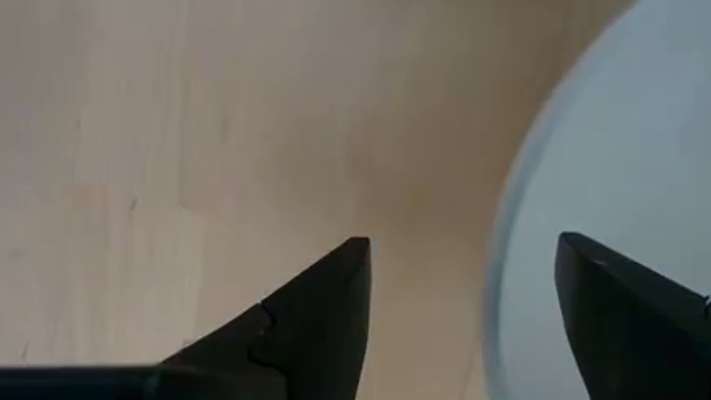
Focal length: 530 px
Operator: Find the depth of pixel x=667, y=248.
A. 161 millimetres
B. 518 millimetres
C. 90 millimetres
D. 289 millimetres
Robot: A
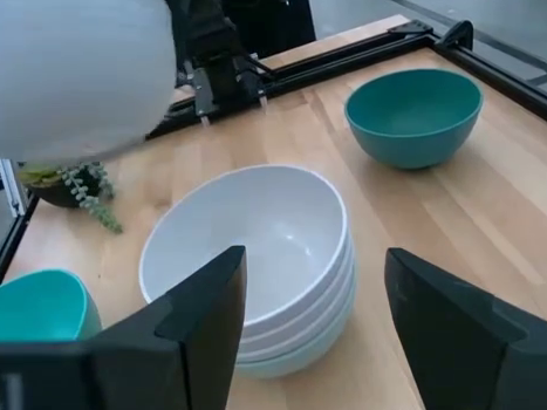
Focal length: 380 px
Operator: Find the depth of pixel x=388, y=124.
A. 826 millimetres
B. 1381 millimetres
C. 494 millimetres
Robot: C
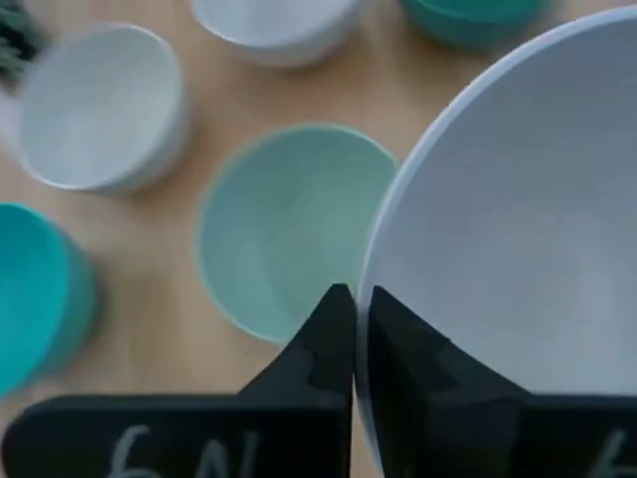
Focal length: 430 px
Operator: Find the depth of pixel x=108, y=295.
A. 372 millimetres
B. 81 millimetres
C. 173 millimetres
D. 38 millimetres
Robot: A
